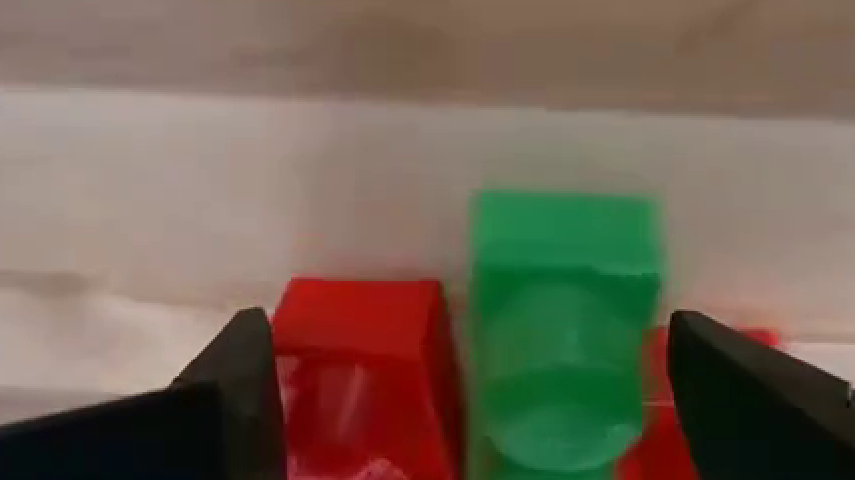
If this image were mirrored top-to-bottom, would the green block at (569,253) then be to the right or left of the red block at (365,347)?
right
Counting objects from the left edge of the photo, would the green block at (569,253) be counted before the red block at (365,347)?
no
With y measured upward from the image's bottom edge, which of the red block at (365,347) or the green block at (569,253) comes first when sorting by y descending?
the green block
